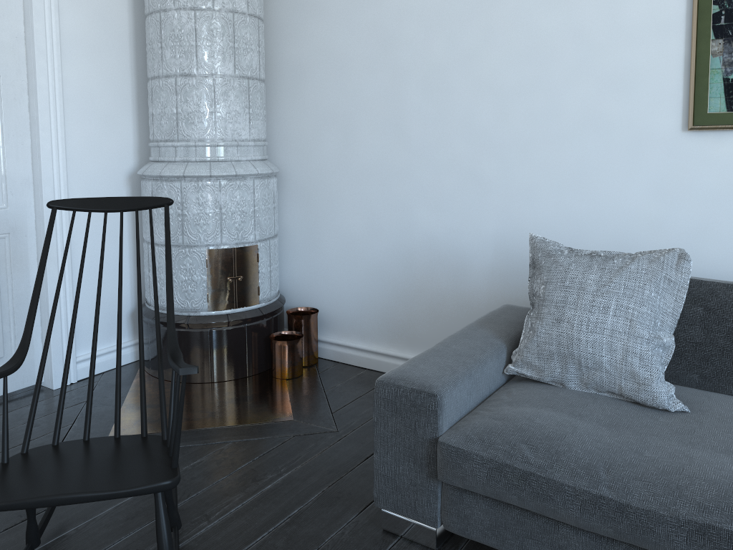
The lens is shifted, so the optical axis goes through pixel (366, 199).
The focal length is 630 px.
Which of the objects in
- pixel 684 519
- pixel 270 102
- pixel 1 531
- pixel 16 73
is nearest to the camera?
pixel 684 519

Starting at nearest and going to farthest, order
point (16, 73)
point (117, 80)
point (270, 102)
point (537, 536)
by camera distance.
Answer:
1. point (537, 536)
2. point (16, 73)
3. point (117, 80)
4. point (270, 102)

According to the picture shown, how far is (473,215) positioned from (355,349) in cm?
100

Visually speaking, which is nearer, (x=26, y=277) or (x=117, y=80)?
(x=26, y=277)

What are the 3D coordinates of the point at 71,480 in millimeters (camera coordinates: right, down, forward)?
(-700, 666, 1498)

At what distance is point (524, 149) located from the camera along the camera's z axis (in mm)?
2751

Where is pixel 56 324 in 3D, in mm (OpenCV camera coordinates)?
(-1493, 602, 3039)

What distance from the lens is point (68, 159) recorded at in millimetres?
3081

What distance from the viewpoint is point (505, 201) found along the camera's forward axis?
282cm

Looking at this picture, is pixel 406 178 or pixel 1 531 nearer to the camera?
pixel 1 531

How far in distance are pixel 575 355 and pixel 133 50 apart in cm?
267

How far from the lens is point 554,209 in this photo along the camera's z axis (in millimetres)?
2698

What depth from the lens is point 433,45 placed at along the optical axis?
2.96m

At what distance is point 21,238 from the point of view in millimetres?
2961

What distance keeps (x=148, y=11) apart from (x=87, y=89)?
49 cm

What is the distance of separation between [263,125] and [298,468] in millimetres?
1745

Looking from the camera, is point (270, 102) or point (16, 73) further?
point (270, 102)

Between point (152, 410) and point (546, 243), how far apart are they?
1.86 meters

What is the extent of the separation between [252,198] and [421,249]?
2.90 ft

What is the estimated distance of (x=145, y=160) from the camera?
11.3ft

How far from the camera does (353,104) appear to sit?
3.23m

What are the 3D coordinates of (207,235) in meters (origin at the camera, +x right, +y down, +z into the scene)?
(-0.78, 0.18, 3.07)

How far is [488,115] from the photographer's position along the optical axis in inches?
111
